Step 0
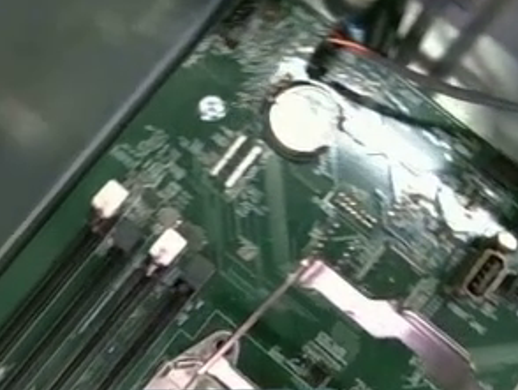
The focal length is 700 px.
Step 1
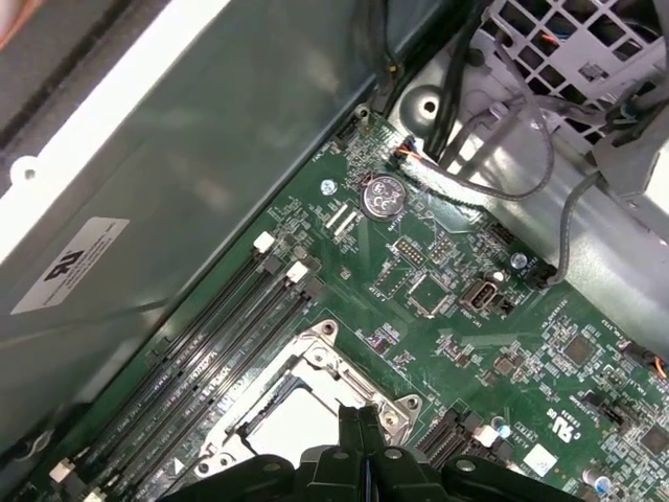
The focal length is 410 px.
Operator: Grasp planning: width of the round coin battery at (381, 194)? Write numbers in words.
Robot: twenty-two millimetres
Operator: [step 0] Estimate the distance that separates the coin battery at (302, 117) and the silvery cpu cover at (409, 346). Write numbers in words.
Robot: seventy-three millimetres
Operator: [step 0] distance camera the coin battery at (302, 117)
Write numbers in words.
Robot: two hundred three millimetres
